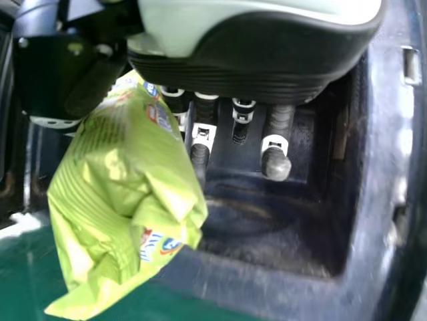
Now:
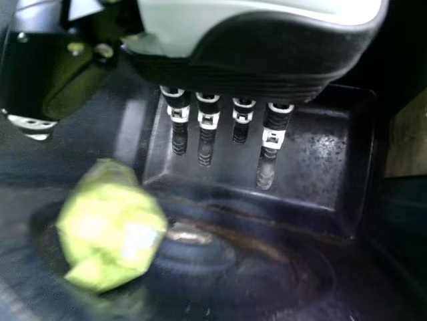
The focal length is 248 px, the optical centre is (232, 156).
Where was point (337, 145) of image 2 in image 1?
[307, 134]
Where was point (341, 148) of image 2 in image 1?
[310, 136]
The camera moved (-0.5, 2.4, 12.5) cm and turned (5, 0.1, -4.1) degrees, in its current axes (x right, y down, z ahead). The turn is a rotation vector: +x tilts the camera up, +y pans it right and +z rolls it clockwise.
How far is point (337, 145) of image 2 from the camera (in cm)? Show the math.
Same point in image 1: (307, 134)
Lens distortion: too large to triangulate
Depth ~ 31.9 cm
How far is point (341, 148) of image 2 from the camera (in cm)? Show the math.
Same point in image 1: (310, 136)
Lens distortion: too large to triangulate
Depth ~ 31.7 cm
